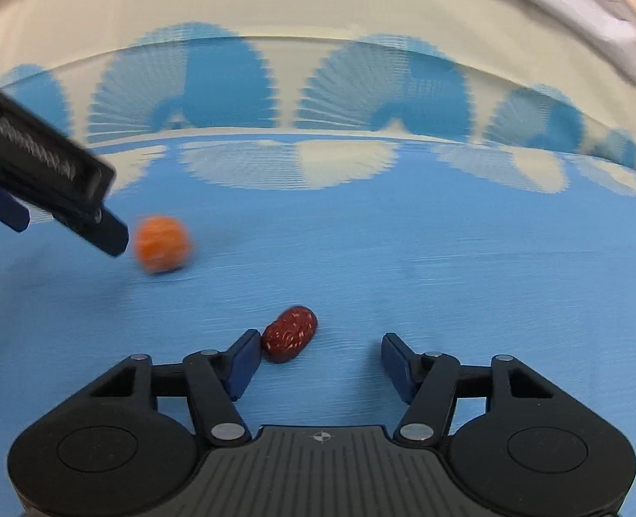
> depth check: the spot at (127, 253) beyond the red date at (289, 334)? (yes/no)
yes
